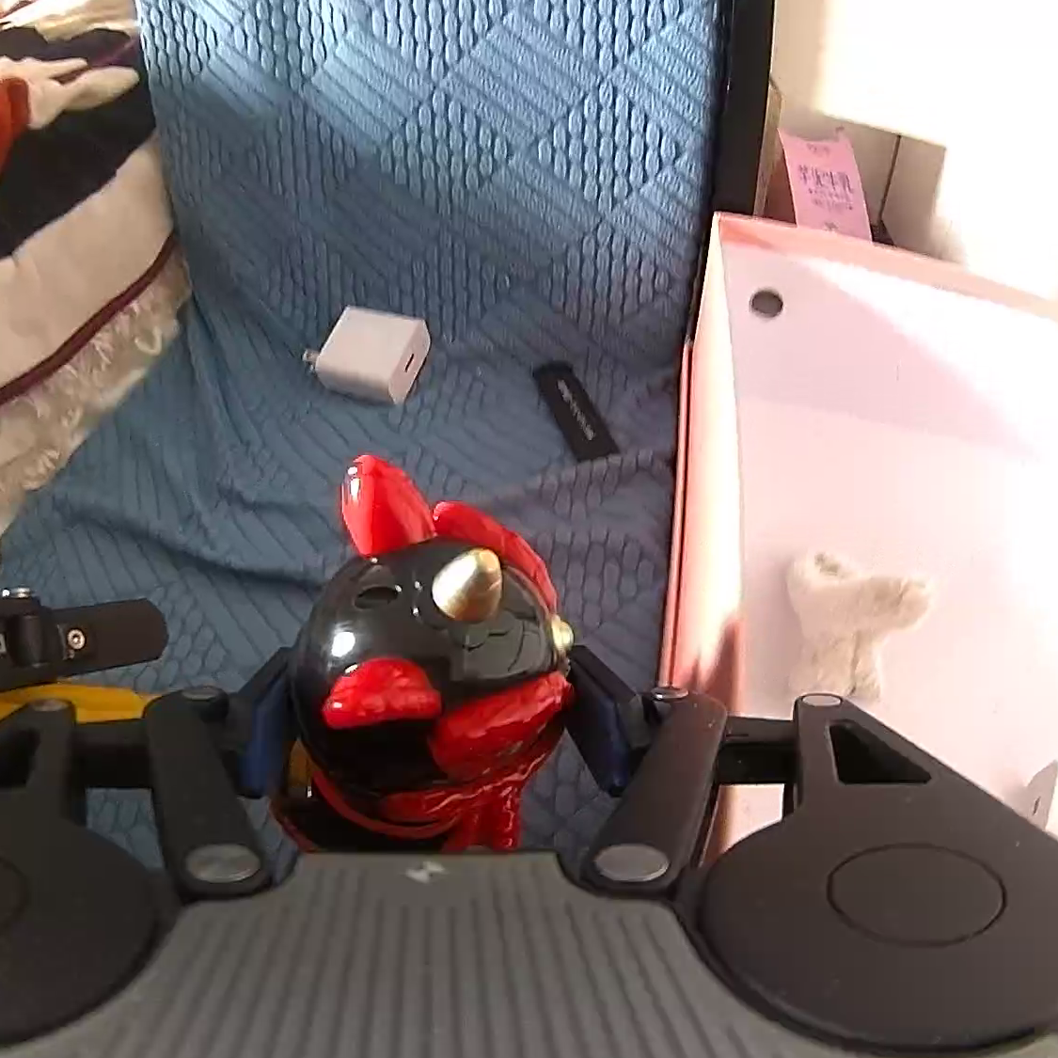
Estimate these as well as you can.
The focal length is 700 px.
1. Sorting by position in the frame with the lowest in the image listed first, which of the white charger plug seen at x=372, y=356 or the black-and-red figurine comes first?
the black-and-red figurine
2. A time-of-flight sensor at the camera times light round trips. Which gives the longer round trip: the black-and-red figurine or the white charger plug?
the white charger plug
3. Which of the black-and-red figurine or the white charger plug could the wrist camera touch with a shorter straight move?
the black-and-red figurine
